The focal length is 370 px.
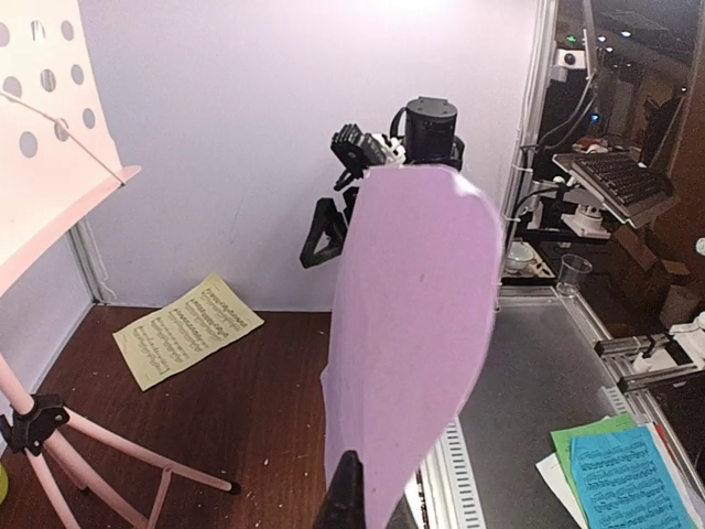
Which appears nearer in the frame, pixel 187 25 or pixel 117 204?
pixel 187 25

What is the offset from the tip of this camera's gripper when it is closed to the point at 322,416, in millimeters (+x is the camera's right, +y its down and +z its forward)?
(-67, 179, 490)

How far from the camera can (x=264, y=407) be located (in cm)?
59.2

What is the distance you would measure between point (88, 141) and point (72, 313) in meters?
0.69

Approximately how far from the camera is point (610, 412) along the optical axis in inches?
22.63

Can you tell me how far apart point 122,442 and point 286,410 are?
32.7cm

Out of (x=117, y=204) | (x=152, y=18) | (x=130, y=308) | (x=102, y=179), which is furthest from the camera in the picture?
(x=130, y=308)

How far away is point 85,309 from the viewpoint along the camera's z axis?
2.494 ft

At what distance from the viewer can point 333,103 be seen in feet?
2.07

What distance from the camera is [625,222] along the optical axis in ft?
1.60

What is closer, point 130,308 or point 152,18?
point 152,18

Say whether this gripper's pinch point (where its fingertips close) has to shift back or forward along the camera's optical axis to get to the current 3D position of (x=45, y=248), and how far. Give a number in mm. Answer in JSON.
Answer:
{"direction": "forward", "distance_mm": 75}

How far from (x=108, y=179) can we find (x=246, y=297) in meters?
0.61

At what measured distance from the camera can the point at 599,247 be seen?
1.20 meters

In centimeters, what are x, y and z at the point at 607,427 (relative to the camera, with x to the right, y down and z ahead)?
(45.2, 27.8, 54.2)

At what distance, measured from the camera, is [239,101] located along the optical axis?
2.028ft

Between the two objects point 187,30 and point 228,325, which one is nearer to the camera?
point 187,30

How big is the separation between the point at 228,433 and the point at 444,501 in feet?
1.15

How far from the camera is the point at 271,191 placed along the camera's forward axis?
0.72 m

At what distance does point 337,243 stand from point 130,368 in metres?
0.54

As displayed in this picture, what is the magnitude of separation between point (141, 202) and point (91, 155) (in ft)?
1.74

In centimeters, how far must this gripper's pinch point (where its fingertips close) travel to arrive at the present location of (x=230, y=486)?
45.8

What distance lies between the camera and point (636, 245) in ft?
7.07

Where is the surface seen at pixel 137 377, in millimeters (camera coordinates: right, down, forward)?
(-434, 196, 608)

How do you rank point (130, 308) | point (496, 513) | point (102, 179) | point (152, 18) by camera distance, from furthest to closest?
point (130, 308)
point (152, 18)
point (496, 513)
point (102, 179)

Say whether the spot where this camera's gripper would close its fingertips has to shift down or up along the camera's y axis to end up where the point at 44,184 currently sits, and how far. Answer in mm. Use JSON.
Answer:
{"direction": "up", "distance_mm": 120}

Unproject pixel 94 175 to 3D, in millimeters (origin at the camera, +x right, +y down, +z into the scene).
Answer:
(-234, -87, 258)
